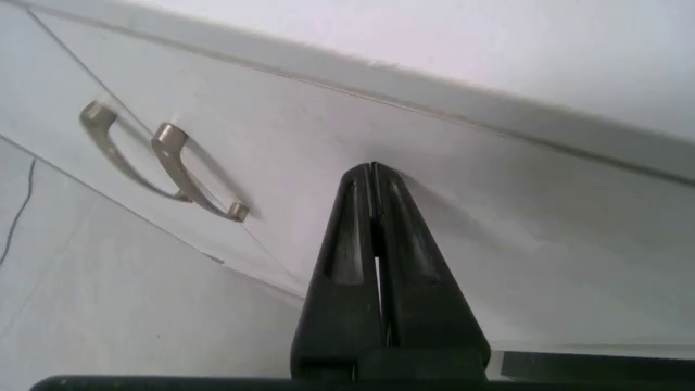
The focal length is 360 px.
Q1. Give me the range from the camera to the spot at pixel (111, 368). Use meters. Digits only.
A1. 0.886

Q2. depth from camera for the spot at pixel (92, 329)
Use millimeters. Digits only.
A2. 934

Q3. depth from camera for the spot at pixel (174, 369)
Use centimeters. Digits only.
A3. 88.1

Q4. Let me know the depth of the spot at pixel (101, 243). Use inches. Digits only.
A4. 40.5

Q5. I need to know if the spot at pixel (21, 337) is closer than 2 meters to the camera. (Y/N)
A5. Y

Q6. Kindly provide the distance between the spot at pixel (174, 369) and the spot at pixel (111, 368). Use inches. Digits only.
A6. 6.4

